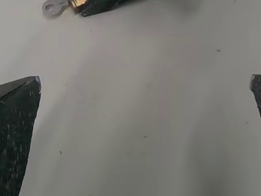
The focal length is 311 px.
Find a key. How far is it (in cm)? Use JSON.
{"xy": [55, 6], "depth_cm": 19.9}
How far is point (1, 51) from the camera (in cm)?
18.6
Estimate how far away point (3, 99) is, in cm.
7.5
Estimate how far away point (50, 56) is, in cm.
18.1
